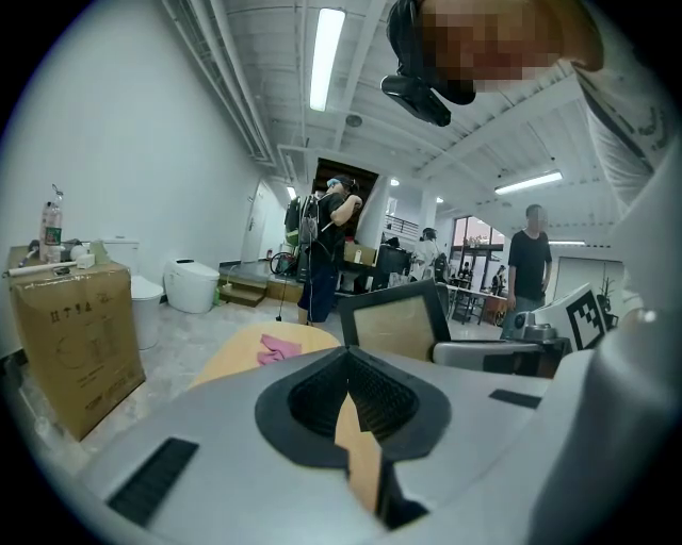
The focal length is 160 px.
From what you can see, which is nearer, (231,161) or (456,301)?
(231,161)

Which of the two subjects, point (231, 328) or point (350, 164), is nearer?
point (231, 328)

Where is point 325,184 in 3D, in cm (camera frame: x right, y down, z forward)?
(-41.0, -181.9, 323.8)

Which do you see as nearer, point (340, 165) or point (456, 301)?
point (340, 165)

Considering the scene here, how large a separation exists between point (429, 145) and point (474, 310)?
391.5 centimetres

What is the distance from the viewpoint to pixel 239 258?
121.59 inches

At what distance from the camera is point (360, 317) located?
0.548 feet

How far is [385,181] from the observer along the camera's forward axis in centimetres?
292.4

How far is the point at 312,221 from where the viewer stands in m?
1.223

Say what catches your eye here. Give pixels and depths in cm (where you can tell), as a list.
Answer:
- pink cloth (279, 348): 54.9 cm
- cardboard box (75, 342)

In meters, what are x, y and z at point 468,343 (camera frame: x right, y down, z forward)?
(0.111, 0.067, 0.116)

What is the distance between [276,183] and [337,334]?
4333mm

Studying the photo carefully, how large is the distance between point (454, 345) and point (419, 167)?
11.152 feet

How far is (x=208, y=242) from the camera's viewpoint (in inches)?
75.56

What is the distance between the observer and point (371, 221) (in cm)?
328.1

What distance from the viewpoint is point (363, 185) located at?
10.593 feet

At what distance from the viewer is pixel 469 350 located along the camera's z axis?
109mm

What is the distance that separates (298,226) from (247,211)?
8.468 feet
